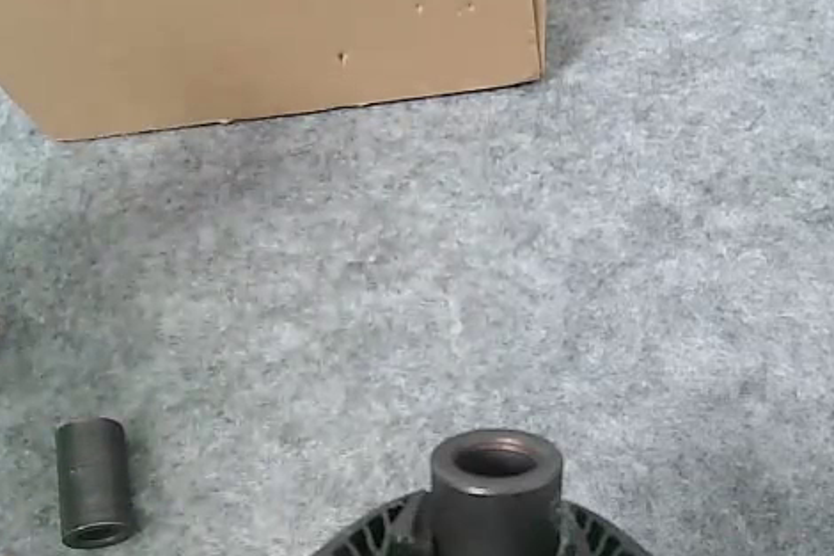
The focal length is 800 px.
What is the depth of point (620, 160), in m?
0.273
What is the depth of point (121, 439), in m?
0.237
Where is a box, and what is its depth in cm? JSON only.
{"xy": [261, 41], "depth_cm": 26.3}
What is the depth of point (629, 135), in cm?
27.7
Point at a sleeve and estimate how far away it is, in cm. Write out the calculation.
Position in the image: (93, 480)
Edges: (90, 420), (99, 547)
Size in pixels = √((99 - 90)² + (547 - 420)²) = 127 px
Physical size ≈ 3.6 cm
Distance from the camera = focal length × physical size / size in pixels = 800 × 3.6 / 127 = 22.7 cm
